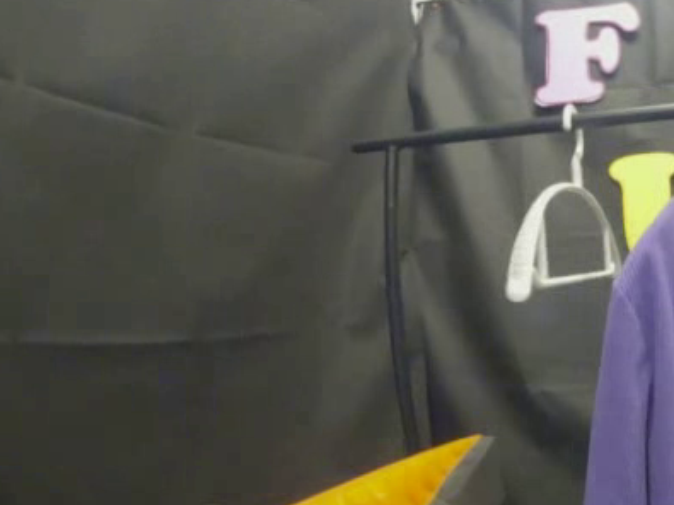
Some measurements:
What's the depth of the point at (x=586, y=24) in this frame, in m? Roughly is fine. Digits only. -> 1.3
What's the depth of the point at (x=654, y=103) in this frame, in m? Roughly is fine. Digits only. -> 1.1
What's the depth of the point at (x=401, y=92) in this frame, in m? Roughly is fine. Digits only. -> 1.5
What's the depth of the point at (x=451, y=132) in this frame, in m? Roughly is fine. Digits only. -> 0.7
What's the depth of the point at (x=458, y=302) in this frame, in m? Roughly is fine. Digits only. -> 1.4
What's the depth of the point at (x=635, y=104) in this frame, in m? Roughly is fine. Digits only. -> 1.2
